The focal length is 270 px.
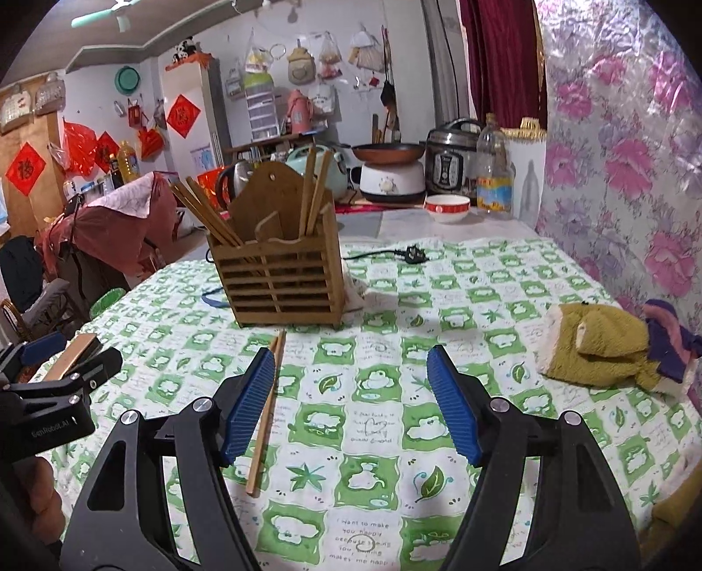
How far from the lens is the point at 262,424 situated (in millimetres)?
201

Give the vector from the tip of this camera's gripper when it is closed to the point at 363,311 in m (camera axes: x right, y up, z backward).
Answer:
(0.015, -0.002, -0.212)

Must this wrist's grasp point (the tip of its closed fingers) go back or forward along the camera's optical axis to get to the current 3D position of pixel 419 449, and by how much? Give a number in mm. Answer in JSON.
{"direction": "forward", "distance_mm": 38}

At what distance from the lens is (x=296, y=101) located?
171.7 cm

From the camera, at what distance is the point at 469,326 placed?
28.5cm

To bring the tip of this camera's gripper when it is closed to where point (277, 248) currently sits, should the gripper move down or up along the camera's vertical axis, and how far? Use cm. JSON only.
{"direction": "up", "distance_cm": 7.1}

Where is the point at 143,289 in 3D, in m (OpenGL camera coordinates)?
(-0.493, -0.019, -0.500)

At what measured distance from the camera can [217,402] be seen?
7.8cm

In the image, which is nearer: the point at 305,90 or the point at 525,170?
the point at 525,170

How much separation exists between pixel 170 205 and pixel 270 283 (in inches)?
79.08

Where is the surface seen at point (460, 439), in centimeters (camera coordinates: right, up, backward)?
(3.6, -5.2, -7.3)

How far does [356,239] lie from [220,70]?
2.619 m

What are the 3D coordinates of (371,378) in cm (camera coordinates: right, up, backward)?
(1.9, -9.1, -24.0)

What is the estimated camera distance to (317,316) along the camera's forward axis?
317 millimetres

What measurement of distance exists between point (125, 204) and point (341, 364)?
1.780 meters

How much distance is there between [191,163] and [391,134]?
1882 millimetres

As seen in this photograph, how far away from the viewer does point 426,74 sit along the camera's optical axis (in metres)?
1.637

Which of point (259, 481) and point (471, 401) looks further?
point (259, 481)

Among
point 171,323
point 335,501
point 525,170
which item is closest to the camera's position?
point 335,501

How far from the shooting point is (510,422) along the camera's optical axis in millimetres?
63

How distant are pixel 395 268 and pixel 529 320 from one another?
23.0 cm

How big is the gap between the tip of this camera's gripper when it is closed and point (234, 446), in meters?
0.075

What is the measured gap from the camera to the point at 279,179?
0.301 m

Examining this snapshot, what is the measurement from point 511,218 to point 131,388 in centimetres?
88.6

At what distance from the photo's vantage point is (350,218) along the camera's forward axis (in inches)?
31.38

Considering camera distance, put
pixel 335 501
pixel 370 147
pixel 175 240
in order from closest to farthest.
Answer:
1. pixel 335 501
2. pixel 370 147
3. pixel 175 240
